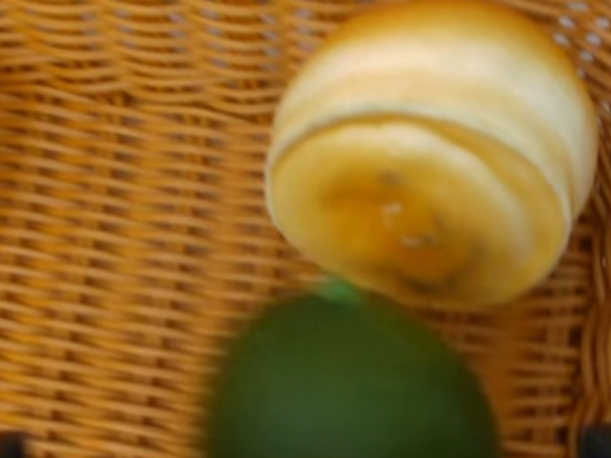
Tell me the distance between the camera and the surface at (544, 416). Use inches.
around 9 inches
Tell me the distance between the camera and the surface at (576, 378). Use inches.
around 9 inches
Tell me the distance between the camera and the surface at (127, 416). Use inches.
around 9 inches
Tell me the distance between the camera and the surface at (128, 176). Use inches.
around 10 inches
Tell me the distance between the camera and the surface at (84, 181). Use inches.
around 10 inches
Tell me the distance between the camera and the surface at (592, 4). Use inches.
around 8 inches
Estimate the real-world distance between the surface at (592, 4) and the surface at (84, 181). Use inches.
around 6 inches
